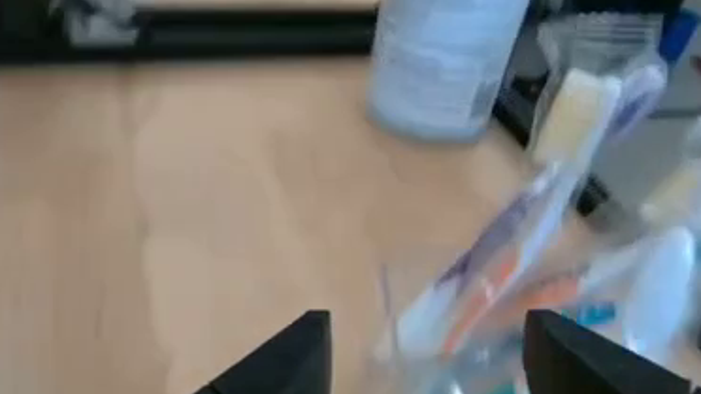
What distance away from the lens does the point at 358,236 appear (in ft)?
1.260

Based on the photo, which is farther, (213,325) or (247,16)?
(247,16)

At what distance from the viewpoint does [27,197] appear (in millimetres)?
369

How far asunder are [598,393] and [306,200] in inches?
13.23

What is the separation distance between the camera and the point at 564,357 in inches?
3.34

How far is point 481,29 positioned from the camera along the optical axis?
42.0 centimetres

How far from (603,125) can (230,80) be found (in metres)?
0.377

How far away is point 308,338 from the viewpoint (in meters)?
0.089

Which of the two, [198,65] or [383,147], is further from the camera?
[198,65]

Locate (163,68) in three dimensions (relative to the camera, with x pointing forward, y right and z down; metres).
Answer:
(0.508, -0.153, -0.105)

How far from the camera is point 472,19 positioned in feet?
1.358

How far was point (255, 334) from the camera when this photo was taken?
0.314 metres

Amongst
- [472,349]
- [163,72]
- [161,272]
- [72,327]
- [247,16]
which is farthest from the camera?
[247,16]

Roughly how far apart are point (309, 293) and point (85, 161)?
0.588ft

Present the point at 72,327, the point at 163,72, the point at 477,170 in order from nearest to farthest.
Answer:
the point at 72,327
the point at 477,170
the point at 163,72

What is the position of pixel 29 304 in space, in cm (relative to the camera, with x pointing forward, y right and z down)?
(30.8, -16.3, 5.5)

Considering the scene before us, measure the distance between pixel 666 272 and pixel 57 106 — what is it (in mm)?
412

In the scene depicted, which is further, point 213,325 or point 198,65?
point 198,65

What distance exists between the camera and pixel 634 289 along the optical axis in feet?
0.676

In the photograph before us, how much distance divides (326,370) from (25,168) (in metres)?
0.359

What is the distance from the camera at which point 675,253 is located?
0.640ft

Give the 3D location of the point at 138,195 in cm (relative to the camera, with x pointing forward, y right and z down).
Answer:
(38.5, -13.3, -0.1)

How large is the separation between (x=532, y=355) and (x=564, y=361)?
1.4 cm
